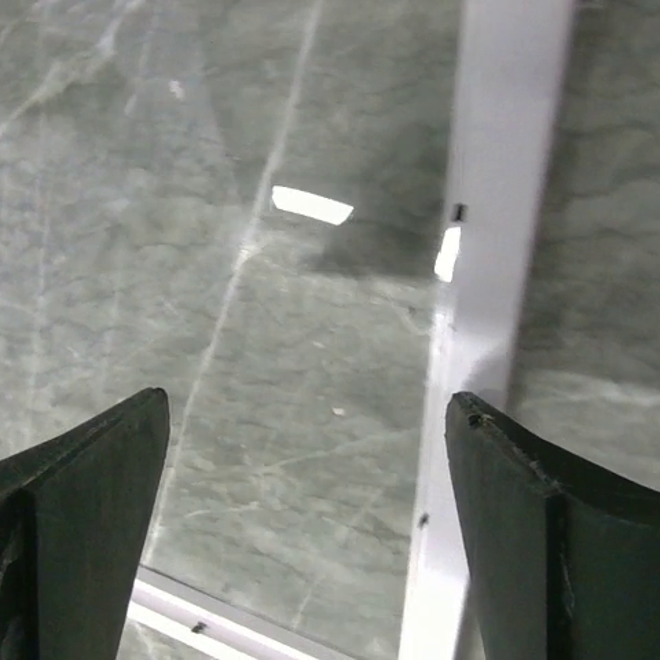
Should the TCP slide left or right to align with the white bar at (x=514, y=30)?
Right.
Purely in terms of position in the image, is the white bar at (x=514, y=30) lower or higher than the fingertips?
Higher.
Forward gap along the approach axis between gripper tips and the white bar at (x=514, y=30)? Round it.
Roughly 0.05 meters.
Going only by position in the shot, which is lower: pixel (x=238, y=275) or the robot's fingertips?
The robot's fingertips.
